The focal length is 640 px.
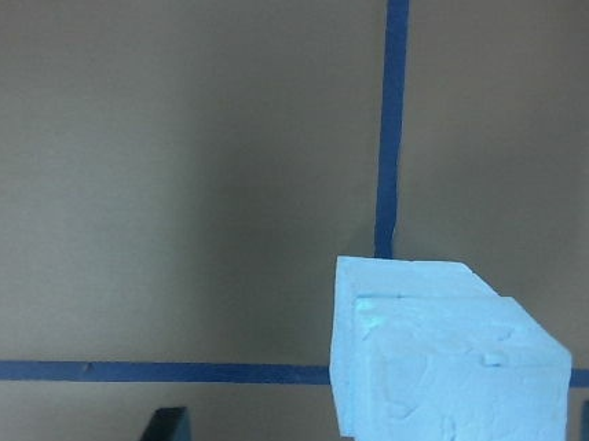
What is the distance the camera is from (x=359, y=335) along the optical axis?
8.55 inches

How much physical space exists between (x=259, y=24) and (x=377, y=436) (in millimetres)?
190

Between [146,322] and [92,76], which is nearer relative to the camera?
[92,76]

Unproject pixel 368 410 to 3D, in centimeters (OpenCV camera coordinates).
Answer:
(2.3, 5.9, 20.1)

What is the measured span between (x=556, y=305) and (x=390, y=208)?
99mm

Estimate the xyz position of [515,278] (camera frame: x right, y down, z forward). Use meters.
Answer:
(0.111, 0.029, 0.315)

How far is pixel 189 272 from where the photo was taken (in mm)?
319

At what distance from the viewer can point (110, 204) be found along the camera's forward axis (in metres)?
0.31

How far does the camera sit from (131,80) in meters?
0.30

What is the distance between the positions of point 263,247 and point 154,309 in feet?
0.20

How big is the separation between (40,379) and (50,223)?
7.9cm

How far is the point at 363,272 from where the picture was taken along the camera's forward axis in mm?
270

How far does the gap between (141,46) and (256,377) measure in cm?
17.1

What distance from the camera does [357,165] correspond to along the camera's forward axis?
30.7cm

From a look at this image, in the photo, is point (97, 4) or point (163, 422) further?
point (97, 4)

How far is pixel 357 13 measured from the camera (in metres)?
0.29

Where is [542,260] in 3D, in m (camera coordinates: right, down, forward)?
(0.124, 0.020, 0.313)

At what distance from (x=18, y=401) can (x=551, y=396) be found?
259 mm

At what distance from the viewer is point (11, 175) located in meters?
0.31

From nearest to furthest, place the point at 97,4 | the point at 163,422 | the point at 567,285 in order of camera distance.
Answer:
the point at 163,422
the point at 97,4
the point at 567,285

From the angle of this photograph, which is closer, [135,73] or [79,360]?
[135,73]

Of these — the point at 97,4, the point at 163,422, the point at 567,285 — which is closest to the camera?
the point at 163,422

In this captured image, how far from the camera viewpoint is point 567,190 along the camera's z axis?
12.07 inches
